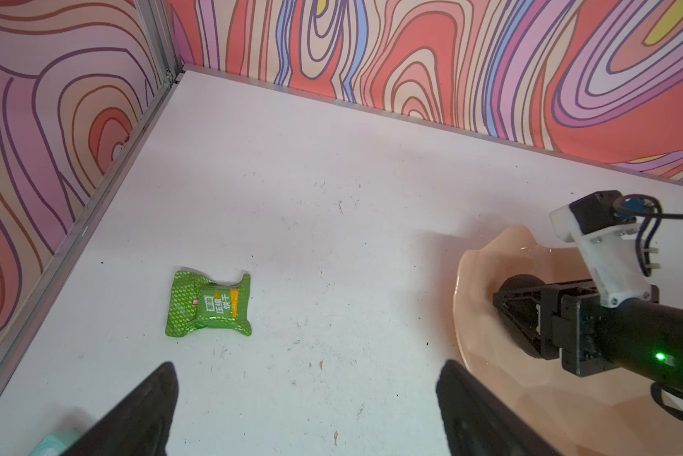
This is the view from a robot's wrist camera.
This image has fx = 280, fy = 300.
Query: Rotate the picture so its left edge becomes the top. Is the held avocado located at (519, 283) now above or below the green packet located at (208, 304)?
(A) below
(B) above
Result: A
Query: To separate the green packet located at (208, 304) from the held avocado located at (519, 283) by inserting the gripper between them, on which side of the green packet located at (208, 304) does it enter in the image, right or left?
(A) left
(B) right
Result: B
